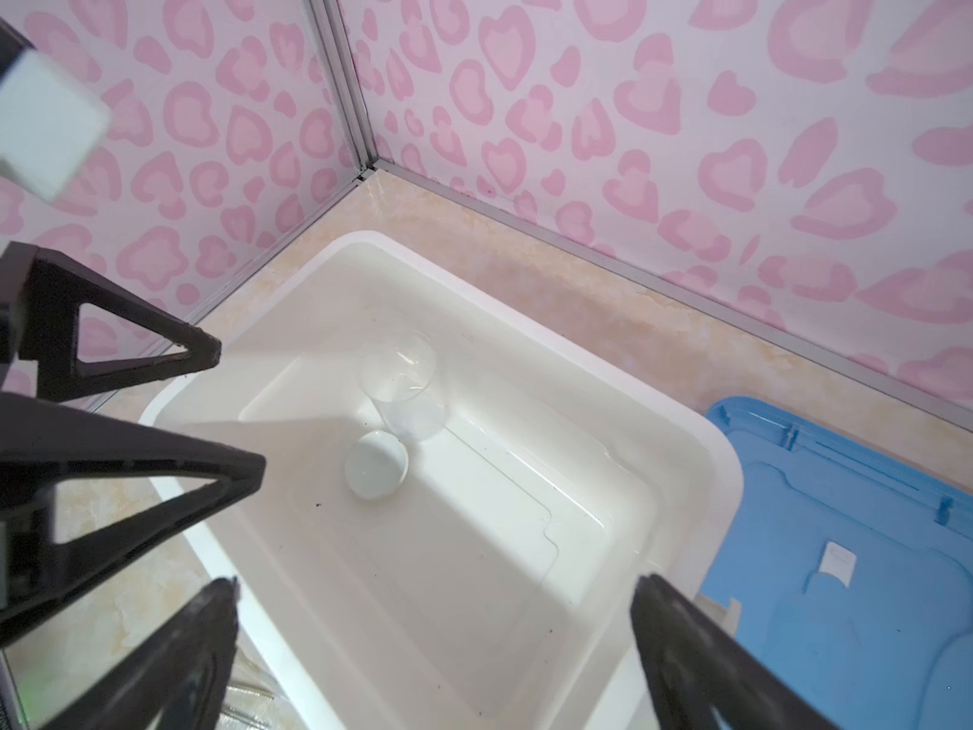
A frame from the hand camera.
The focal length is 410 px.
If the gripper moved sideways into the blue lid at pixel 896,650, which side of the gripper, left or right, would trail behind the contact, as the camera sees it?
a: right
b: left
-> b
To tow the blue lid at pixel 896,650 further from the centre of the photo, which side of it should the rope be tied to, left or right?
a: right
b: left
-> a
